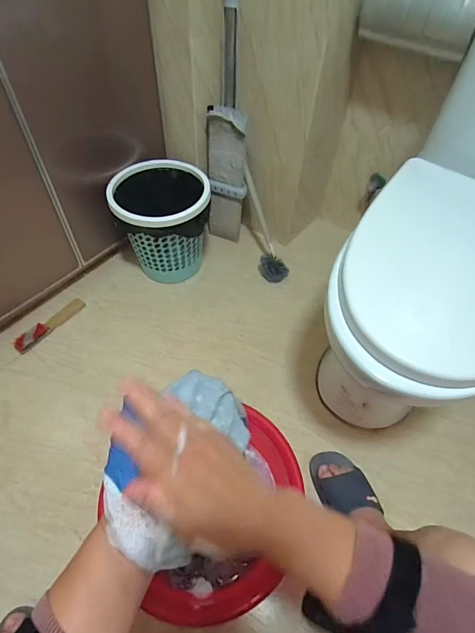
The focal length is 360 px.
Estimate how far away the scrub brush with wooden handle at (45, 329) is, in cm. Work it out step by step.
Opposite edges: (15, 350), (81, 299)
Actual size parallel to the image plane ≈ 23.3 cm
Apparent size = √((81 − 15)² + (350 − 299)²) = 83 px
Depth = focal length × actual size / apparent size = 360 × 23.3 / 83 = 101.1 cm
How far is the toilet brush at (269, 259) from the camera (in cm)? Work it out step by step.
Opposite edges: (244, 164), (287, 275)
Actual size parallel to the image plane ≈ 37.0 cm
Apparent size = √((287 − 244)² + (275 − 164)²) = 119 px
Depth = focal length × actual size / apparent size = 360 × 37.0 / 119 = 111.9 cm
